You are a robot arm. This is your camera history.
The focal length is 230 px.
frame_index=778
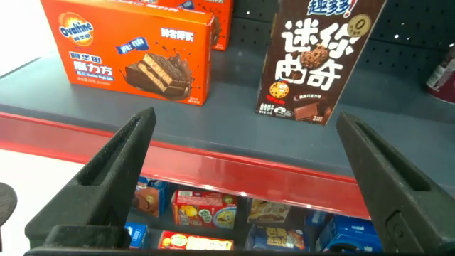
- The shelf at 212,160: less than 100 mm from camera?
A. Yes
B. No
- B
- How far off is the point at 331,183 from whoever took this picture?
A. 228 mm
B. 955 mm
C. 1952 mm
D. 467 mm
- A
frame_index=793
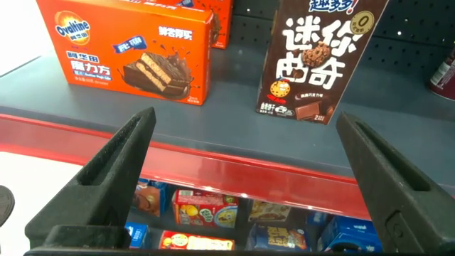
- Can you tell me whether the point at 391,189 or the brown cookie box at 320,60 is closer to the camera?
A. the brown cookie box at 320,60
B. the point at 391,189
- B
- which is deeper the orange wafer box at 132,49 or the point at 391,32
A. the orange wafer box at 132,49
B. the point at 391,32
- B
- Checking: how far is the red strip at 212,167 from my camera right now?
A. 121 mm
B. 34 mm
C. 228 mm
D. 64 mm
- C
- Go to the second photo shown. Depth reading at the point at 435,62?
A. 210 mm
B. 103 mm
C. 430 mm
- C
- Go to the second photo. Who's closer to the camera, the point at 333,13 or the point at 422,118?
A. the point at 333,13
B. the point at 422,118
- A
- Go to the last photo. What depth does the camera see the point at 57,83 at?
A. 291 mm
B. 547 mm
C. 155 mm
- A
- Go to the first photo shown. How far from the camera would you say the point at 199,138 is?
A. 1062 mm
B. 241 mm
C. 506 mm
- B
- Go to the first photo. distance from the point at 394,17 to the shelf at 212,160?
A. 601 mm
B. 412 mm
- B
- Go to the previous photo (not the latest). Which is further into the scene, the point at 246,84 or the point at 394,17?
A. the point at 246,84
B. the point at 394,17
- B
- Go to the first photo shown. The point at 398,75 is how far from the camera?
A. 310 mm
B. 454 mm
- B
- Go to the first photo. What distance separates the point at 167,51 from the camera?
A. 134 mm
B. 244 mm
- B
